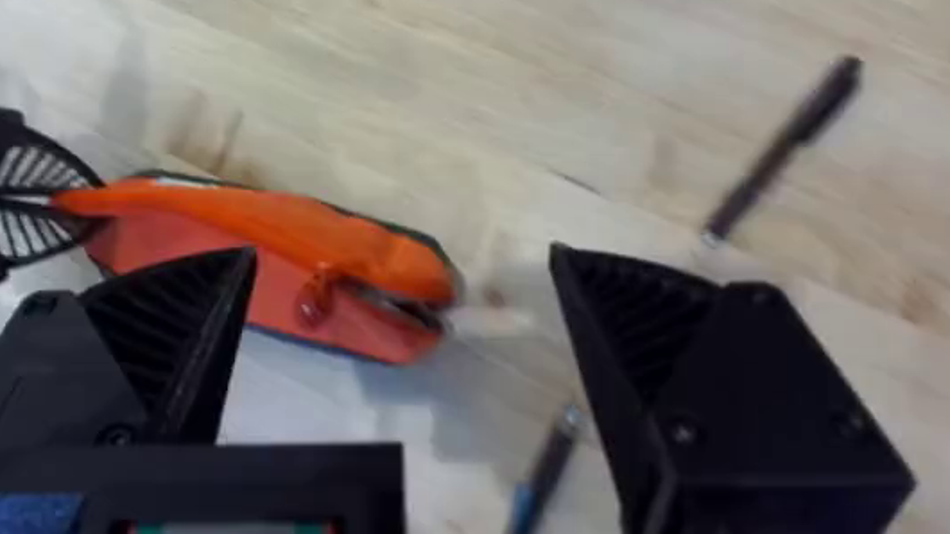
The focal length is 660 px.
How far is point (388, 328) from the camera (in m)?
0.337
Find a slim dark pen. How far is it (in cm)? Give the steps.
Pixel: (829, 97)
Opposite edges: (707, 243), (859, 62)
Size in pixels = sqrt((859 - 707)**2 + (243 - 62)**2) = 236 px
True size ~ 13.1 cm
Distance from the camera = focal length * true size / size in pixels = 660 * 13.1 / 236 = 36.6 cm
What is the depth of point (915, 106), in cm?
36.3
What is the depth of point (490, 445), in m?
0.374
